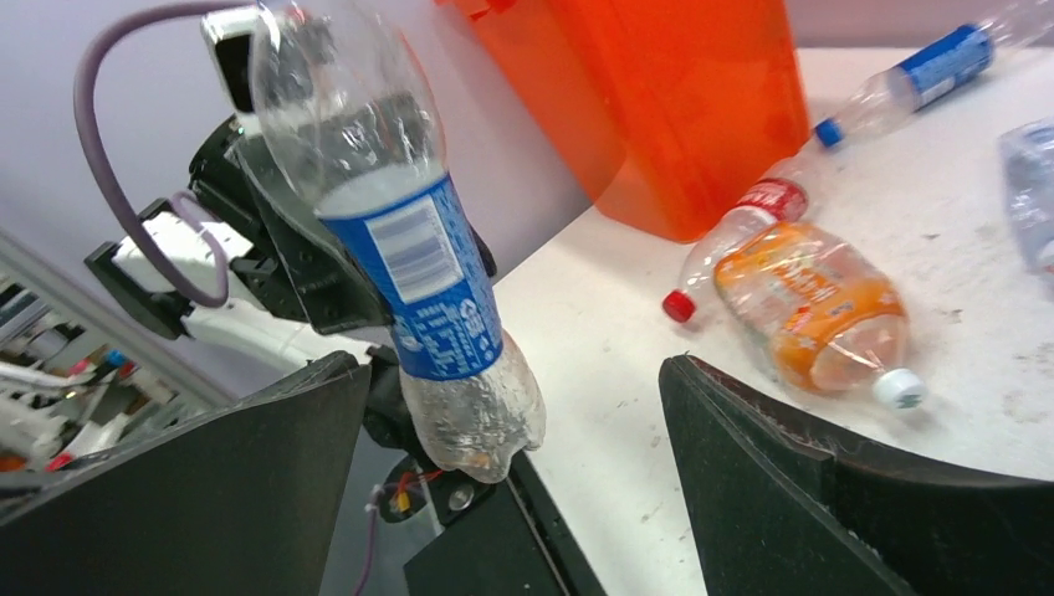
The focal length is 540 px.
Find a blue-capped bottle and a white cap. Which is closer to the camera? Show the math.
Blue-capped bottle: at (946, 65), depth ≈ 56.1 cm
White cap: at (898, 390), depth ≈ 35.6 cm
Depths: 35.6 < 56.1
Closer to the camera: white cap
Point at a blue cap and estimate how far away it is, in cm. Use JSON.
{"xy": [828, 133], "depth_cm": 61.7}
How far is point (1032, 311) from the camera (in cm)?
39.0
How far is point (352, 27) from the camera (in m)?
0.17
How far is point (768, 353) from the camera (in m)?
0.43
